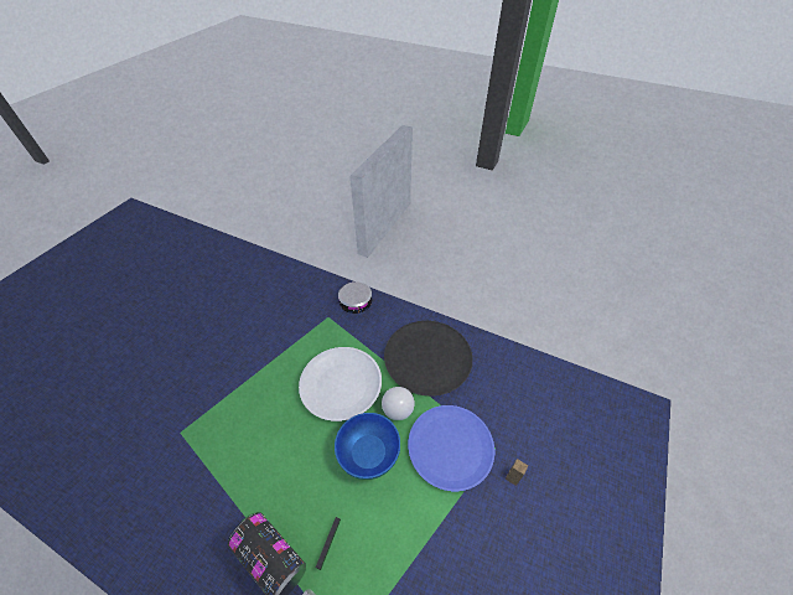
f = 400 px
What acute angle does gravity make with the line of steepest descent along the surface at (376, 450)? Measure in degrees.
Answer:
90
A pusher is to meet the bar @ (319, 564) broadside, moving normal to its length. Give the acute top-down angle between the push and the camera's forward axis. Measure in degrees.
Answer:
71
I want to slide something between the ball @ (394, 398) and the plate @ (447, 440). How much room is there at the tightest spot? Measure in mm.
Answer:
16
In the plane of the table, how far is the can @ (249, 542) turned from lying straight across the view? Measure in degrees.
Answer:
40
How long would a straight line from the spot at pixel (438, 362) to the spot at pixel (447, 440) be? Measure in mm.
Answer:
180
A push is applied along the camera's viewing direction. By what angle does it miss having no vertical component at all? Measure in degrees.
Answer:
49
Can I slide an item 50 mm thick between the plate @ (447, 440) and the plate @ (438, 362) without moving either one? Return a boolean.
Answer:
false
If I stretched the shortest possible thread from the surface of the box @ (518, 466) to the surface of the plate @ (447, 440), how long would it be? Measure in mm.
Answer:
30
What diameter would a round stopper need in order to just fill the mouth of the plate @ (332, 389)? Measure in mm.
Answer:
168
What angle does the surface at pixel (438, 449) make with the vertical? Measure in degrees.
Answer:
90
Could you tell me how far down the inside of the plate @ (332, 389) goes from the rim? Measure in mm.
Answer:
20
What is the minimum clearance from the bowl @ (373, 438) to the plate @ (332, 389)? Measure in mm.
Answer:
11
